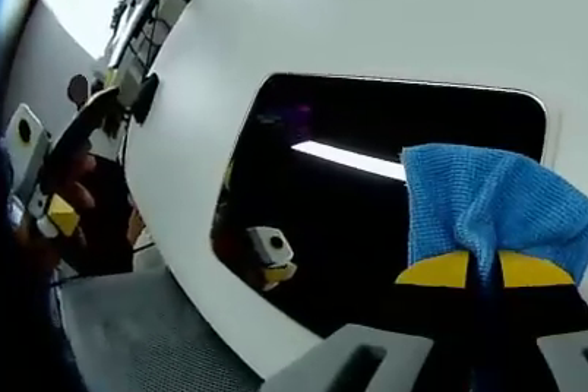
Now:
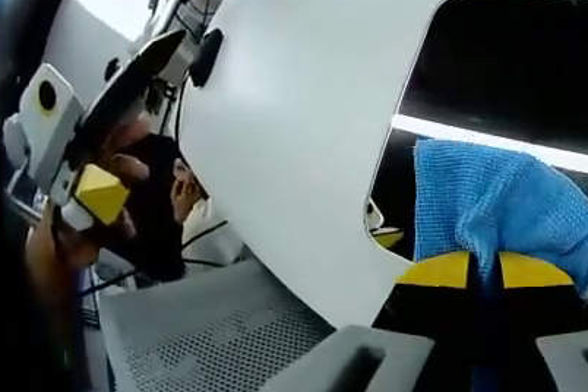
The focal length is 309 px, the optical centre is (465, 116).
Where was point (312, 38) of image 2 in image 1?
[204, 97]
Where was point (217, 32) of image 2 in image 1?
[154, 77]
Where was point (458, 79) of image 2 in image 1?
[261, 141]
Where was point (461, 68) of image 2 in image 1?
[264, 132]
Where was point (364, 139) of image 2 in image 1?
[217, 180]
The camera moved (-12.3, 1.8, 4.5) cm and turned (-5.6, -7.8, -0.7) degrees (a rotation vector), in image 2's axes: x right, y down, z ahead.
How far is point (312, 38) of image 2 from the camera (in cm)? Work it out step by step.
Same point in image 1: (204, 97)
Lens distortion: too large to triangulate
Depth ≈ 24.8 cm
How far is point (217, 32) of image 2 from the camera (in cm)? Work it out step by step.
Same point in image 1: (154, 77)
Lens distortion: too large to triangulate
Depth ≈ 37.5 cm
